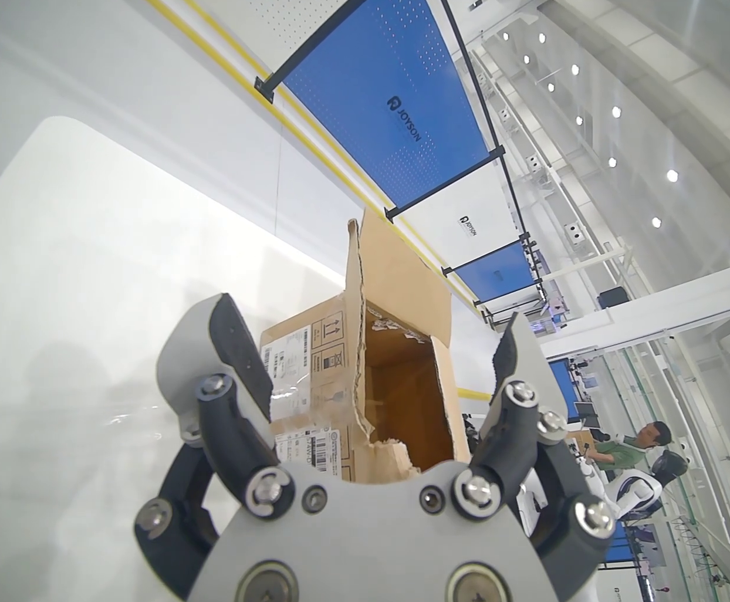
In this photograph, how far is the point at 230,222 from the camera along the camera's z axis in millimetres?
430

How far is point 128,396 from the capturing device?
0.257 metres

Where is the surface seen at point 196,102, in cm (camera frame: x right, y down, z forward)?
(-80.1, -94.0, 129.9)

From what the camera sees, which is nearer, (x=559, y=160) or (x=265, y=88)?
(x=265, y=88)

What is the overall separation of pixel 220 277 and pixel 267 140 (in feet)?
5.325

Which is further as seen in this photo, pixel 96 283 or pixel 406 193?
pixel 406 193

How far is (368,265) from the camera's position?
356 millimetres

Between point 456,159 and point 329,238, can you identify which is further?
point 456,159

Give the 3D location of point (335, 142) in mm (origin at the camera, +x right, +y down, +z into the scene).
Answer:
(-232, -1243, 2179)

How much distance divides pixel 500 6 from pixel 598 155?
5243mm

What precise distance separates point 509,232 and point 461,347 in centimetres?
148.8

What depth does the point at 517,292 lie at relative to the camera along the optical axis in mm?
4801

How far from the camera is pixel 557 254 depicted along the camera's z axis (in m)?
6.961

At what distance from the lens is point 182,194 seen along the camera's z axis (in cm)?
37.8

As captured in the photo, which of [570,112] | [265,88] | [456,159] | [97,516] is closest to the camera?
[97,516]

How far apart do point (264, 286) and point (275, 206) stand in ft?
4.014

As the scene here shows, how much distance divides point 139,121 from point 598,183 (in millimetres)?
9775

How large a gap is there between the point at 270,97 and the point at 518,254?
3.277 m

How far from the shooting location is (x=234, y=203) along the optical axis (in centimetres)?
128.6

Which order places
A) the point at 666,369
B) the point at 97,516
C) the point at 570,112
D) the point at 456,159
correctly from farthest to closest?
1. the point at 570,112
2. the point at 666,369
3. the point at 456,159
4. the point at 97,516

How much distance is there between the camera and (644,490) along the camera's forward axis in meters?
1.773

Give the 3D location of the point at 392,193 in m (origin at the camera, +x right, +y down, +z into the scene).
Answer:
(0.253, -0.982, 2.560)

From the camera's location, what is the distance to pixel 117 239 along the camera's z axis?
296 millimetres
